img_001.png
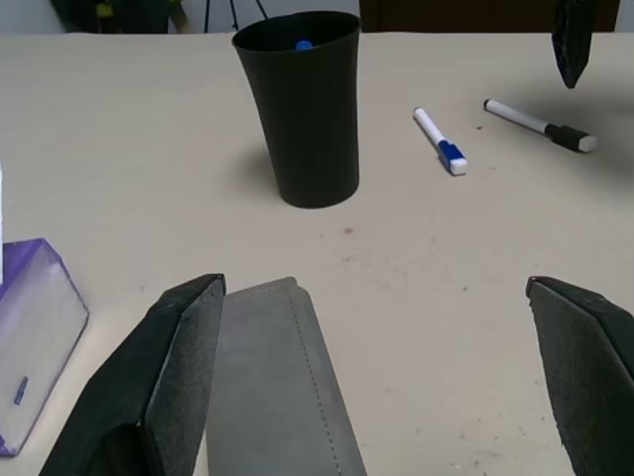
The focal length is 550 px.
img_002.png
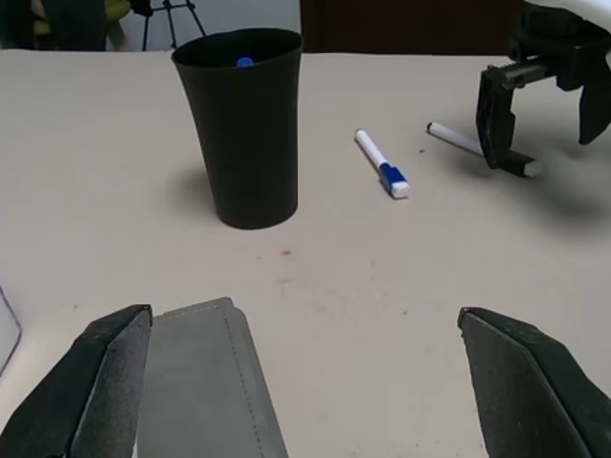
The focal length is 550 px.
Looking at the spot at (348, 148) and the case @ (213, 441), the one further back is the spot at (348, 148).
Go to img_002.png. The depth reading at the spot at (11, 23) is 155 centimeters.
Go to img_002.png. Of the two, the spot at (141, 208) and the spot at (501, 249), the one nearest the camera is the spot at (501, 249).
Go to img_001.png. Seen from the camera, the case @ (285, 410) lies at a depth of 22 centimeters.
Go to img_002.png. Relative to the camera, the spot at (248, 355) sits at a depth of 24 centimeters.
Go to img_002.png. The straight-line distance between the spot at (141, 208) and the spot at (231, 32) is 14 centimeters.
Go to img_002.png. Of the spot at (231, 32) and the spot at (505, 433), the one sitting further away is the spot at (231, 32).
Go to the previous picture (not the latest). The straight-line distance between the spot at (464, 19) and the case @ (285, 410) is 206 centimeters.
